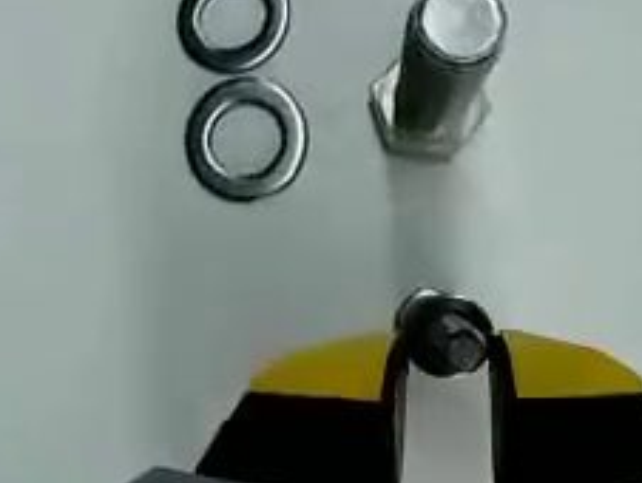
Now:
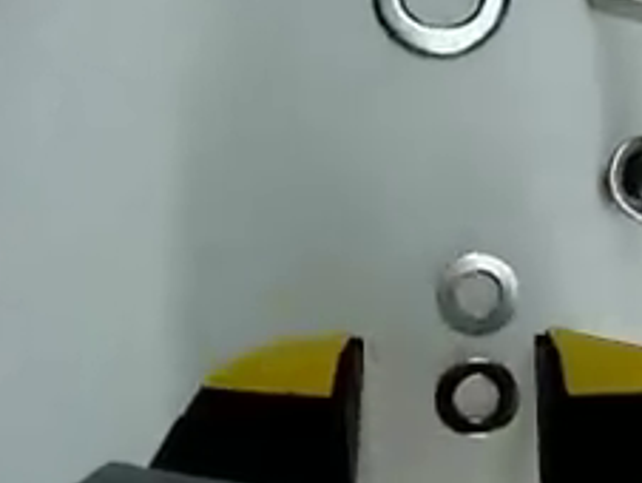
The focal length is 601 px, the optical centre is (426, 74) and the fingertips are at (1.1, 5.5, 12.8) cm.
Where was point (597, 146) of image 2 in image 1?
[388, 283]
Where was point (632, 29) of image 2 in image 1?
[426, 171]
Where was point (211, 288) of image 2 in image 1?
[73, 385]
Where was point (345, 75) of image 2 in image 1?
[161, 217]
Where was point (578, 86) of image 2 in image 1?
[371, 227]
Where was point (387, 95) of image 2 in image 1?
[194, 237]
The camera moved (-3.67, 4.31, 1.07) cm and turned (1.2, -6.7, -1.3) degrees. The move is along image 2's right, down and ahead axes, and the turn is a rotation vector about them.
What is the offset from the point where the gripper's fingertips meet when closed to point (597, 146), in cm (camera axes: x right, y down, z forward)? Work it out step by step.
In image 1: (388, 283)
Lens distortion: small
With the camera's turn undone = (388, 283) rotated by (-1.2, 6.7, 1.3) degrees = (453, 297)
Parallax in y = 297 - 146 = 151 px
Pixels from centre = 297 - 74 = 223 px
Depth = (focal length * move down - pixels from centre * move ahead) / parallax = (601 * 4.31 - 223 * 1.07) / 151 = (2590.31 - 238.61) / 151 = 2351.7 / 151 = 15.6 cm
Right of the camera ~ 4.6 cm
Down from the camera ~ 1.9 cm
Offset = (right, down, depth) - fingertips = (4.6, 1.9, 15.6) - (1.1, 5.5, 12.8) = (3.5, -3.6, 2.8) cm
Between the fingers? no
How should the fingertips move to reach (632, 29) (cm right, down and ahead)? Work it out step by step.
In image 1: (426, 171)
Lens distortion: small
With the camera's turn undone = (426, 171) rotated by (-1.2, 6.7, 1.3) degrees = (494, 185)
Parallax in y = 185 - 29 = 156 px
Pixels from centre = 185 - 74 = 111 px
Depth = (focal length * move down - pixels from centre * move ahead) / parallax = (601 * 4.31 - 111 * 1.07) / 156 = (2590.31 - 118.77) / 156 = 2471.54 / 156 = 15.8 cm
Right of the camera ~ 5.6 cm
Down from the camera ~ -1.2 cm
Offset = (right, down, depth) - fingertips = (5.6, -1.2, 15.8) - (1.1, 5.5, 12.8) = (4.5, -6.7, 3.0) cm
Between the fingers? no
